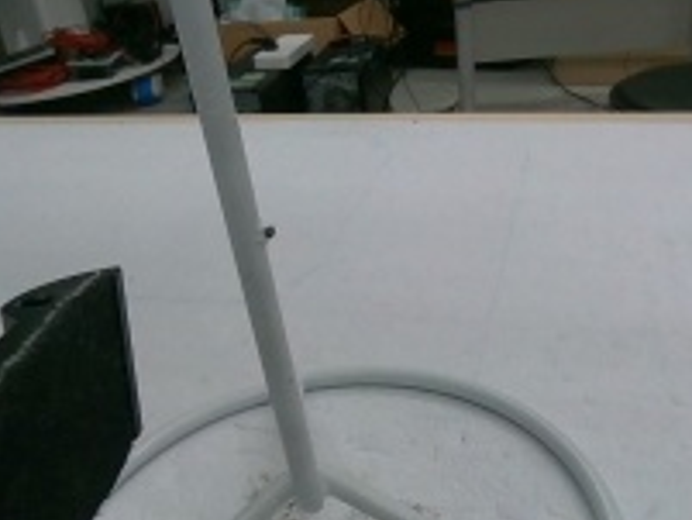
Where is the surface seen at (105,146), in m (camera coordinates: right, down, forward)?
(-0.148, -0.070, 0.471)

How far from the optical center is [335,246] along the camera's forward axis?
1.051ft

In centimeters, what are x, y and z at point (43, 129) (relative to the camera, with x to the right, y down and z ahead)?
(-20.5, -8.9, 51.9)

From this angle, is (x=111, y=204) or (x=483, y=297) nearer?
(x=483, y=297)

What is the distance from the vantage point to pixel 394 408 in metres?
0.224

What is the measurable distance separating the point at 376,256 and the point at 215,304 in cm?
6.8

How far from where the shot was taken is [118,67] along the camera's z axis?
9.234ft

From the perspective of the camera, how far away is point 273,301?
135mm

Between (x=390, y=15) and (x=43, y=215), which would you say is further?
(x=390, y=15)

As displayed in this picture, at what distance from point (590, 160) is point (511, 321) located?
0.470ft

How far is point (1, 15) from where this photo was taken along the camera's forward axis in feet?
9.261

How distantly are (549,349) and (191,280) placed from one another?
5.85 inches

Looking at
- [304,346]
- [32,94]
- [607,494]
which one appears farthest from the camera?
[32,94]

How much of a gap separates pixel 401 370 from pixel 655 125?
0.240m

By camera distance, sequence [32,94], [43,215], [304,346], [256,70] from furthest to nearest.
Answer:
1. [32,94]
2. [256,70]
3. [43,215]
4. [304,346]

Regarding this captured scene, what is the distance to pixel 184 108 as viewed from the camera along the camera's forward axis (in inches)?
108.75

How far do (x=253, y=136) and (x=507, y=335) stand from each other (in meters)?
0.253

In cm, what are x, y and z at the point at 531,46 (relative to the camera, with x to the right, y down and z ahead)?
(47.0, -53.8, 187.1)

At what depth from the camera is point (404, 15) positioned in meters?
2.777

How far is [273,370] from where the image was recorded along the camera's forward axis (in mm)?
142

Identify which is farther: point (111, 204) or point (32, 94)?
point (32, 94)

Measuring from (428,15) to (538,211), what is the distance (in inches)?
102.02

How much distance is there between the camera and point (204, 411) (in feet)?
0.753
